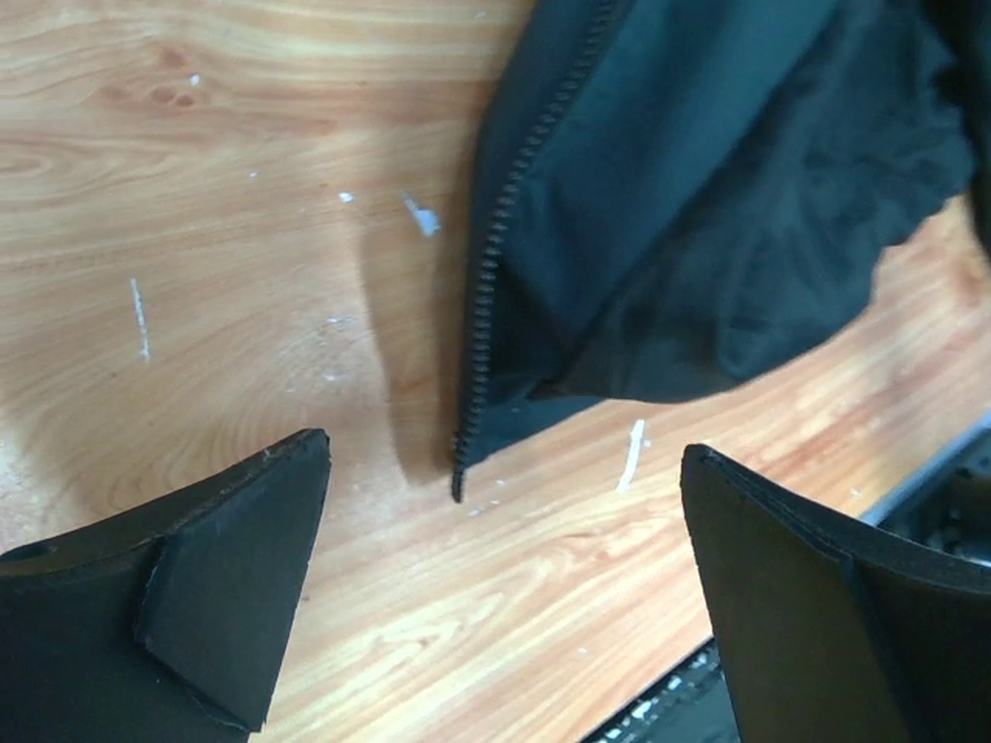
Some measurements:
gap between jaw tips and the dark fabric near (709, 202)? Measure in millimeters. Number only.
99
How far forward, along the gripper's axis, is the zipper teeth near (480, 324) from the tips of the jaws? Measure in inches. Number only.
2
